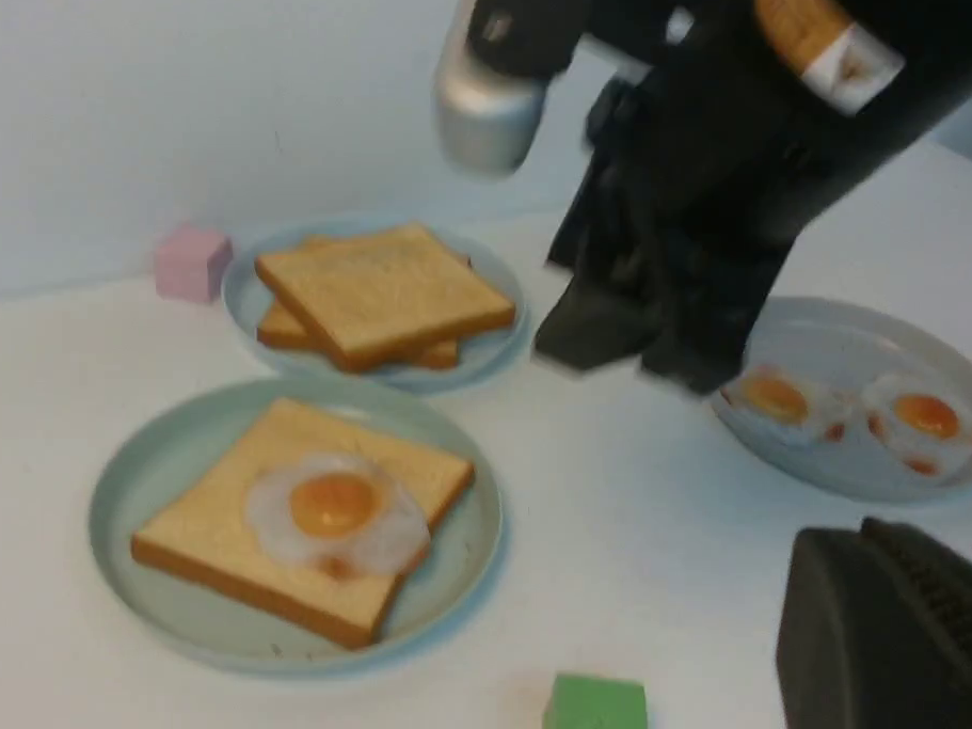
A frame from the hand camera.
Taking the pale blue plate located at (247, 302) as the reference point, is the green block located at (595, 701) to the right or to the left in the picture?
Right.
The spot occupied by the pink block located at (192, 260) is where the green block located at (595, 701) needs to end up; what move in the camera's left/right, up/down and forward/back directions gets it there? Measure in inches. A rough figure will do.
Left 9 inches, then up 8 inches, then forward 9 inches.
Which way, closer to the camera or farther from it, must the green block located at (595, 701) be carried to arrive at the pale blue plate located at (247, 302)?
Farther.
Please say whether the pink block located at (192, 260) is narrow enough for gripper fingers that open to 0.8 inches. Reply YES or NO.
NO.
Say whether the pale blue plate located at (247, 302) appears up or down from the green block located at (595, 701) in the image.
Up.
